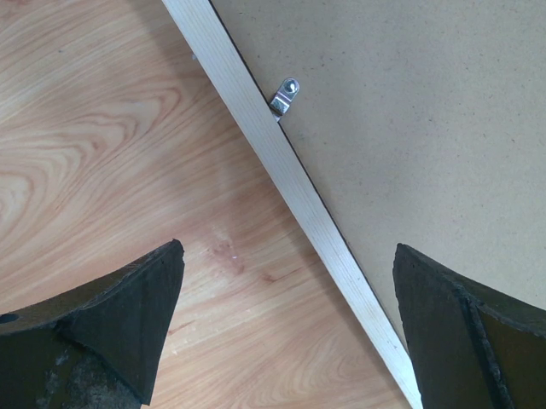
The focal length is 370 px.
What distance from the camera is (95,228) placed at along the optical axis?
0.744 ft

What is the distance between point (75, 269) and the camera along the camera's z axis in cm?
23.4

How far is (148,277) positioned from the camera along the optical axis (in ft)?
0.374

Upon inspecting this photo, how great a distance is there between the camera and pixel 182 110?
209 millimetres

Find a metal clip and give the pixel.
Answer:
(284,95)

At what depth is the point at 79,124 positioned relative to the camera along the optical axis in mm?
209

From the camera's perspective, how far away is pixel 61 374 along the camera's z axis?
0.072m

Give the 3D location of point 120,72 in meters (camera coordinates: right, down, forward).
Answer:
(-0.082, -0.071, 0.202)

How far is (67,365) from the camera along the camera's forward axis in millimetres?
74

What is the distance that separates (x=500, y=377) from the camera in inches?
2.84

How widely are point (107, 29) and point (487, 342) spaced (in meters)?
0.215

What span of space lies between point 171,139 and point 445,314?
0.170 metres

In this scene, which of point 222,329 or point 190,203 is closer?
point 190,203

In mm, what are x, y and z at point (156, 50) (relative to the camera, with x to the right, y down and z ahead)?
(-62, -82, 199)

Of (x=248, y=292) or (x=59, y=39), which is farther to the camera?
(x=248, y=292)

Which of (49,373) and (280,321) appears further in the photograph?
(280,321)

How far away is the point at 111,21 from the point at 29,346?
0.599ft

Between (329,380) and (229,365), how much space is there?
7.4cm
